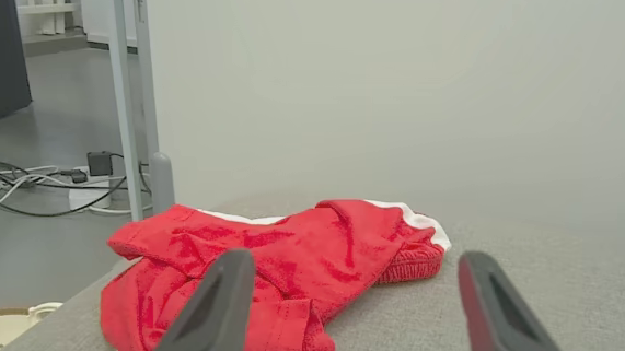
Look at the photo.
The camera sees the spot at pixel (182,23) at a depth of 37.9 in.
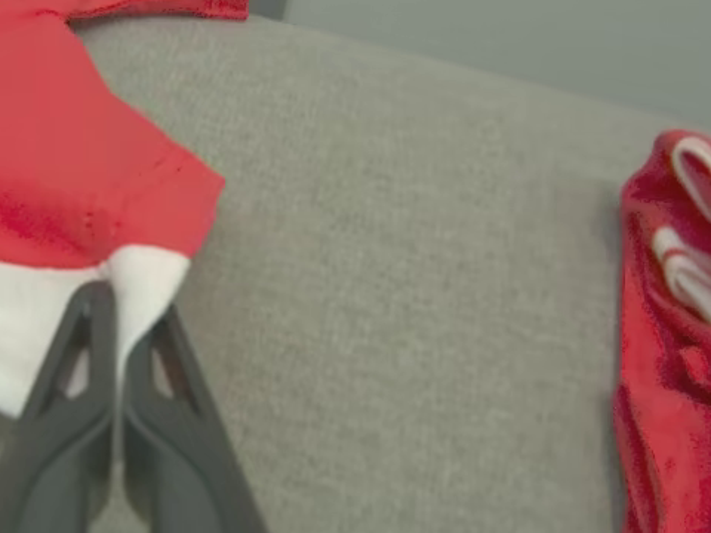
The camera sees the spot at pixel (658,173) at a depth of 10.1 in.
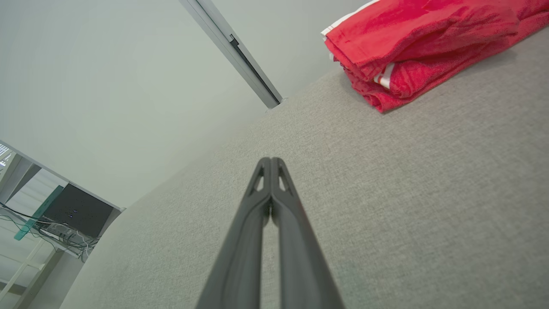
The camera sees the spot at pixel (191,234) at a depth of 11.7 in.
